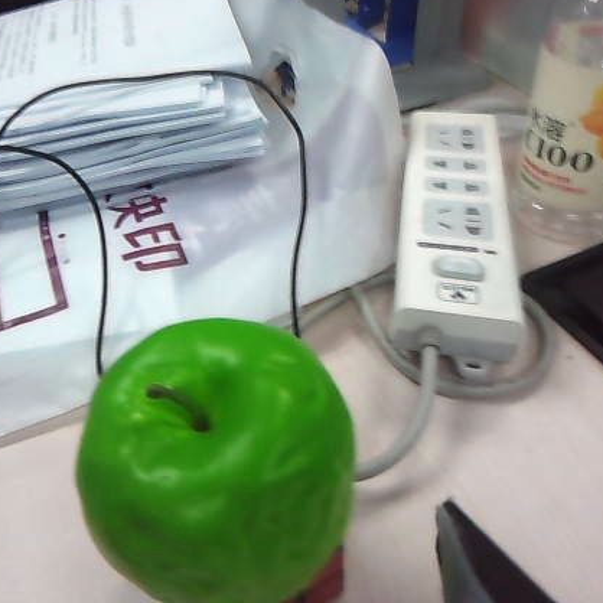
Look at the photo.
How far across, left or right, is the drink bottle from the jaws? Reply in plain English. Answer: With respect to the gripper tips, the lateral displacement of the drink bottle is 7.3 inches right.
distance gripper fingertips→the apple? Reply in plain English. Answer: From the fingertips, the distance to the apple comes to 2.6 inches.
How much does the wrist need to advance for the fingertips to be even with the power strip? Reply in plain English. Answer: Projected onto the approach axis, the distance from the fingertips to the power strip comes to 9.2 inches.
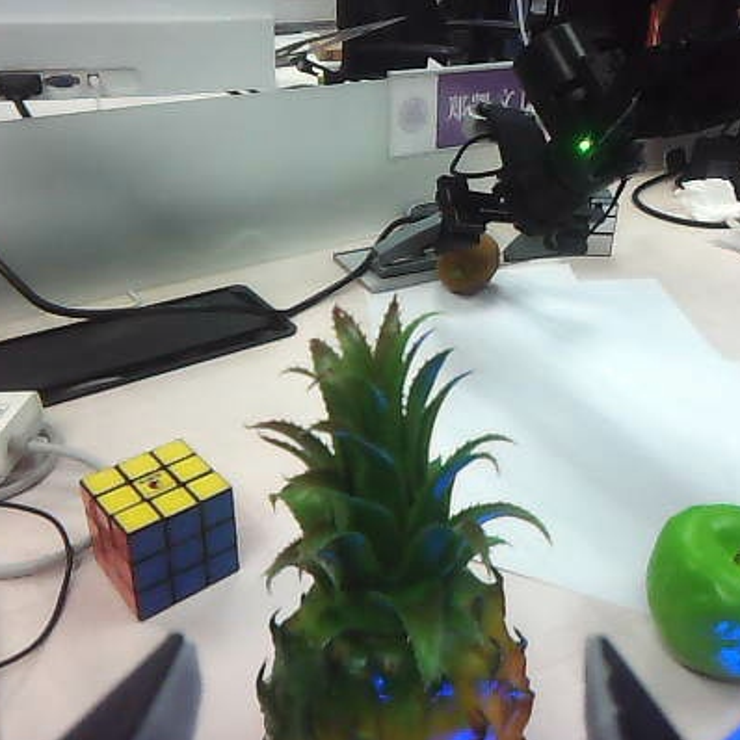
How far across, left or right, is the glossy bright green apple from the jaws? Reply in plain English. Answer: With respect to the gripper tips, the lateral displacement of the glossy bright green apple is 5.1 inches right.
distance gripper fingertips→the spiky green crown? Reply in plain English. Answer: From the fingertips, the distance to the spiky green crown comes to 7.0 inches.
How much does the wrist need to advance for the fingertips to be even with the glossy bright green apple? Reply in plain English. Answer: Projected onto the approach axis, the distance from the fingertips to the glossy bright green apple comes to 8.6 inches.
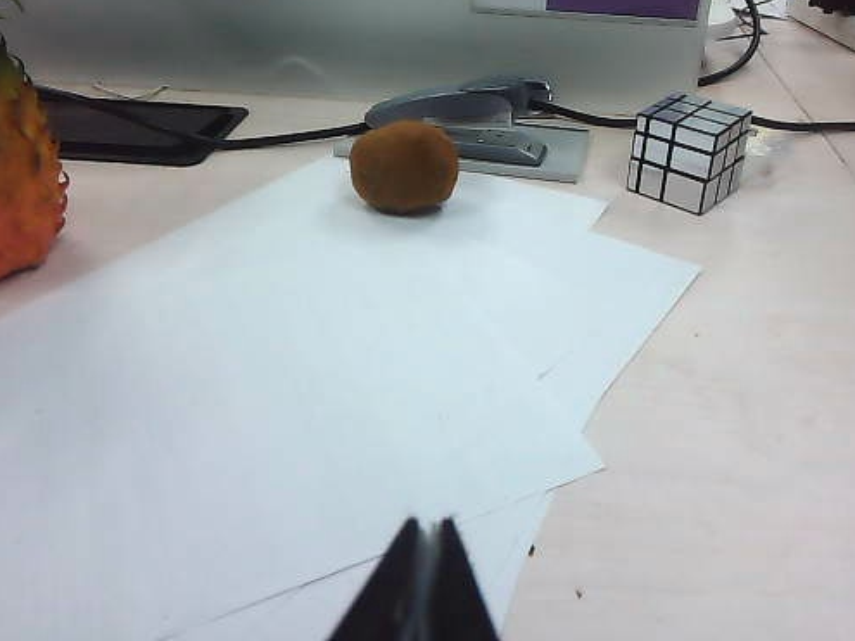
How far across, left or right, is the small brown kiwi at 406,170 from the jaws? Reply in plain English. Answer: With respect to the gripper tips, the lateral displacement of the small brown kiwi at 406,170 is 2.2 inches left.
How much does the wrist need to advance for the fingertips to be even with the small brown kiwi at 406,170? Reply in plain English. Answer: Projected onto the approach axis, the distance from the fingertips to the small brown kiwi at 406,170 comes to 14.4 inches.
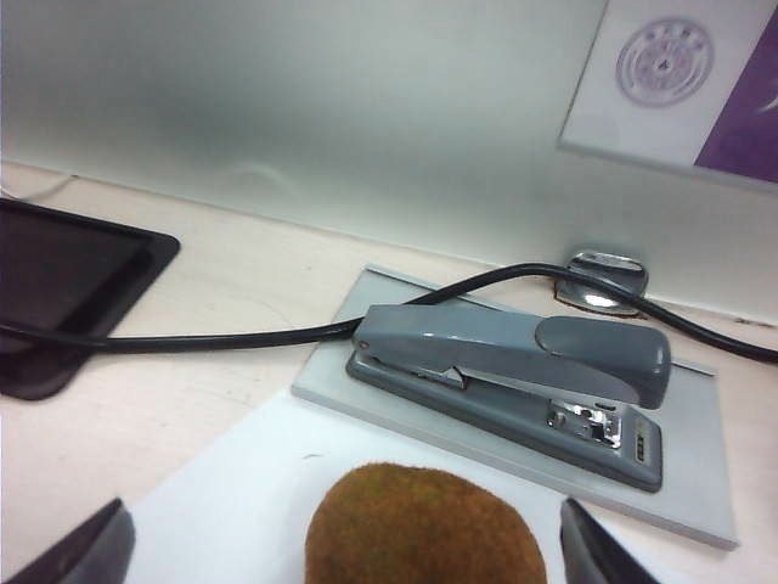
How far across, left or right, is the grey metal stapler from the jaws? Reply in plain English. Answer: With respect to the gripper tips, the lateral displacement of the grey metal stapler is 2.0 inches right.
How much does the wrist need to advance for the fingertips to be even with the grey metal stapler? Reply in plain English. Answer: Projected onto the approach axis, the distance from the fingertips to the grey metal stapler comes to 4.1 inches.
